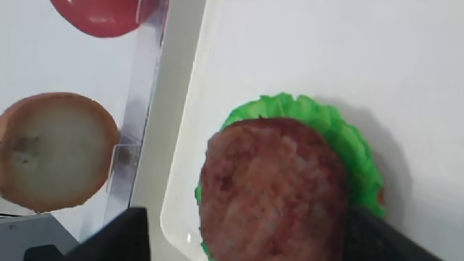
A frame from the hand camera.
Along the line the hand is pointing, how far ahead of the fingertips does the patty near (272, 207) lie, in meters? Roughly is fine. Estimated 0.04 m.
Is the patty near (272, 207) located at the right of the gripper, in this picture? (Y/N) Y.
